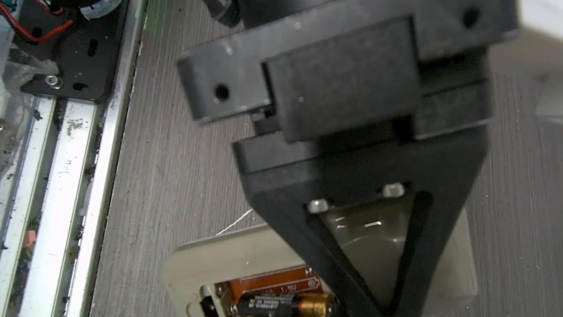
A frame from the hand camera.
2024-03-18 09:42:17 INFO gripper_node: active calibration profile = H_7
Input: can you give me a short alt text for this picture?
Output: a black robot gripper hovers over a pale plastic container on a grey streaked surface.
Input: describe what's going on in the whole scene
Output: a black gripper reaches down over a grey, finely streaked surface, partly covering a pale beige container-like object with a battery and an orange-brown part in it. along the left side there are shiny metal rails, with a black plate and some red wire near the top.
Input: If I want the fingers aimed exactly at the point at (231, 255), how do I shift them without going forward? Roughly is fine.
Output: 0.03 m left; 0.01 m up
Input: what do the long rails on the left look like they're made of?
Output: silvery metal, probably aluminium
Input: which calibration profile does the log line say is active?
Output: the active calibration profile is H_7.
